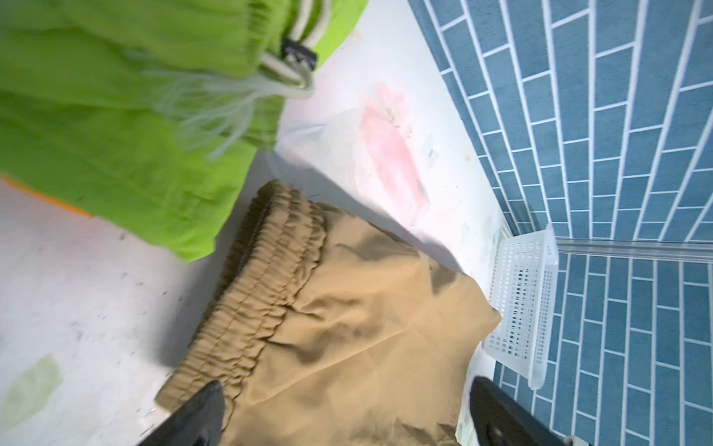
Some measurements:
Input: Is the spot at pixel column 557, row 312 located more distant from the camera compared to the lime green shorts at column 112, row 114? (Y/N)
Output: Y.
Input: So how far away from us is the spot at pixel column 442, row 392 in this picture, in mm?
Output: 434 millimetres.
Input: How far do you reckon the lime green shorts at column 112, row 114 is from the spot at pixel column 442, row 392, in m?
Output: 0.525 metres.
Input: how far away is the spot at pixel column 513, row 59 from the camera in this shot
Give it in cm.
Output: 38.6 centimetres.
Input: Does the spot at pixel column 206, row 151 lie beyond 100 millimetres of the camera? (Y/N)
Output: Y.
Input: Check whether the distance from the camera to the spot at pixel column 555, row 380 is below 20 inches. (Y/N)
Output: N.
